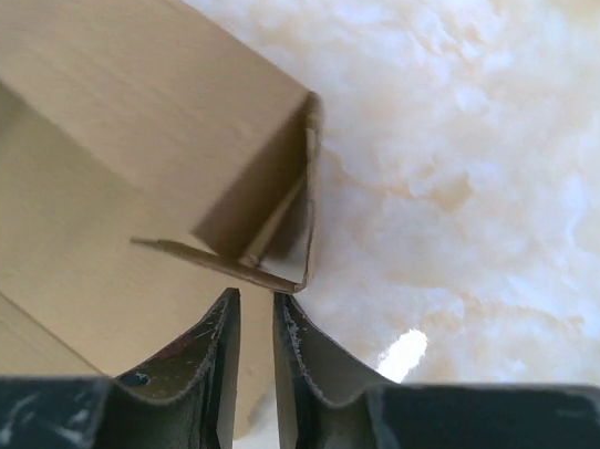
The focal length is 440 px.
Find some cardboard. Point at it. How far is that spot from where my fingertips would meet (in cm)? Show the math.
Where the fingertips would meet: pixel (256, 297), depth ~ 14.9 cm
Cardboard: pixel (171, 102), depth ~ 12.1 cm
Ahead = object depth - fingertip depth = 12.1 - 14.9 = -2.8 cm
Right of the fingertips ~ -2.3 cm
Down from the fingertips ~ -5.8 cm
Distance = sqrt(ahead**2 + right**2 + down**2) = sqrt((-2.8)**2 + (-2.3)**2 + (-5.8)**2) = 6.8 cm
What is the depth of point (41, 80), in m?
0.12
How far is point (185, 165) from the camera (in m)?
0.12
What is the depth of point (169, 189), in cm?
11.9
